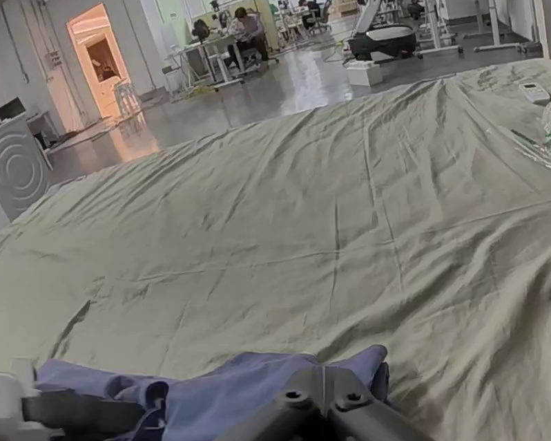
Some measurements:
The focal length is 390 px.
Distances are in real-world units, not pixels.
[INFO] est. distance the spot at x=277, y=94 to the spot at x=458, y=188: 367.2 centimeters
[INFO] lens-to-spot at x=277, y=94 distance: 396.9 centimeters
[INFO] camera proximity the spot at x=292, y=238 vs the spot at x=76, y=419: the spot at x=76, y=419
